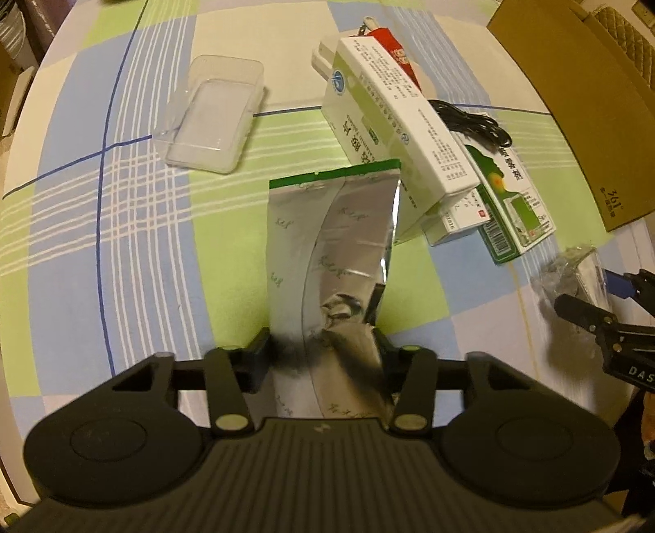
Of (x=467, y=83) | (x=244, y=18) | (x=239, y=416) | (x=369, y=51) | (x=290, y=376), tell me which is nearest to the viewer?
(x=239, y=416)

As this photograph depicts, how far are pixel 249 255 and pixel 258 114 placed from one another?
10.9 centimetres

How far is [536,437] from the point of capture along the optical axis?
0.05 meters

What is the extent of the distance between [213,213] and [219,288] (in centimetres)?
4.8

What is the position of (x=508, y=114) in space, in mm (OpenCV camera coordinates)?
(198, -157, 254)

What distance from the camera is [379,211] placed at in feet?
0.37

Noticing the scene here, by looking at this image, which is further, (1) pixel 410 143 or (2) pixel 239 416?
(1) pixel 410 143

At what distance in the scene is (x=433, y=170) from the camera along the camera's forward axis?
131mm

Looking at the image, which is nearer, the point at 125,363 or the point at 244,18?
the point at 125,363

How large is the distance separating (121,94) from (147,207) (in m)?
0.12

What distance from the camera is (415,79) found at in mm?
191

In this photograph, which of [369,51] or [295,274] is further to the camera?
[369,51]

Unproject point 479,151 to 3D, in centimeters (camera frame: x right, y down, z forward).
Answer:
(11.5, -8.1, 19.2)

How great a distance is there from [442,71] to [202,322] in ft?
1.02

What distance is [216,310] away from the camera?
169 mm

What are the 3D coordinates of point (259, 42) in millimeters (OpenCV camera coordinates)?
(-58, -201, 224)

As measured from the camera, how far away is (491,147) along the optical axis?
19.6 cm

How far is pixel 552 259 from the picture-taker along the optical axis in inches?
8.52

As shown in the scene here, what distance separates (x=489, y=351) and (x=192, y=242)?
0.21 m

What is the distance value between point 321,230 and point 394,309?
3.46 inches

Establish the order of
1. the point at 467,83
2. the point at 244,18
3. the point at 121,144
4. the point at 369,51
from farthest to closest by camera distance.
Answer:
the point at 467,83, the point at 244,18, the point at 121,144, the point at 369,51

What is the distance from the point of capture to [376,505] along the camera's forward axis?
0.124 feet

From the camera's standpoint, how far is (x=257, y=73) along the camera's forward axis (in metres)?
0.21
